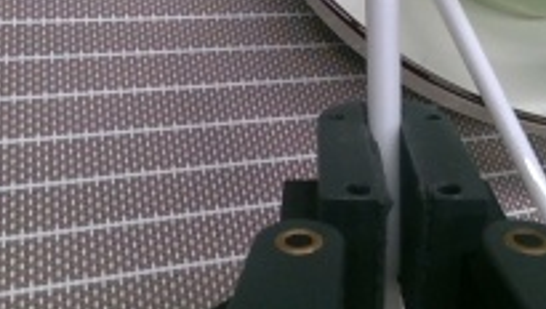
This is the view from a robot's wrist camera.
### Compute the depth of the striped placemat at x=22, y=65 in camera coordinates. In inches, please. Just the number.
6.3

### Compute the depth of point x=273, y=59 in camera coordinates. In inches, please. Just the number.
6.9

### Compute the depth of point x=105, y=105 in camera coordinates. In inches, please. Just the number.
6.3

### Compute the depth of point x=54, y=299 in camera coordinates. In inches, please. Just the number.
5.3

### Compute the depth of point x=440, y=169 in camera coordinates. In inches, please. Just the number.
3.2

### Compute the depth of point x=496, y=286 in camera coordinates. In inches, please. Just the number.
2.6

